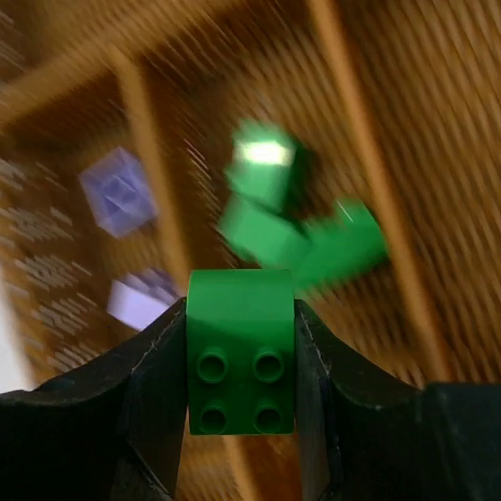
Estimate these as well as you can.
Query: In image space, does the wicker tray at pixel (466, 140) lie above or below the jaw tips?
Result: Above
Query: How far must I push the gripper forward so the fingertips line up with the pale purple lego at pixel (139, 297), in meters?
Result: Approx. 0.037 meters
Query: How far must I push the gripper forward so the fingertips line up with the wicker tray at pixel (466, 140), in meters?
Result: Approx. 0.077 meters
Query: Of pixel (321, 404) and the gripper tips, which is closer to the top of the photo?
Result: The gripper tips
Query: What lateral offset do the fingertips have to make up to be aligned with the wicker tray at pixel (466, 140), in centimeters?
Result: 9.7 centimeters right
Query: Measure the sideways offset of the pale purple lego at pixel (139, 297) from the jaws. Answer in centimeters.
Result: 5.3 centimeters left
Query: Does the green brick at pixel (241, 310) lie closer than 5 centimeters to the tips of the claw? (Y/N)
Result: Y
